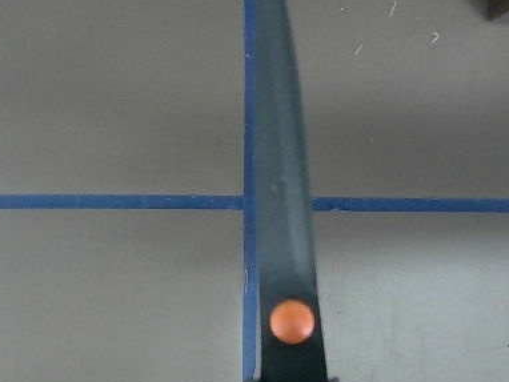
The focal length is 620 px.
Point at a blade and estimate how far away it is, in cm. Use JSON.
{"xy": [292, 365], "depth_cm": 13.8}
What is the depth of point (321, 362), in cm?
13.8
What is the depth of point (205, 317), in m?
0.450
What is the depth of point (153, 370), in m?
0.455
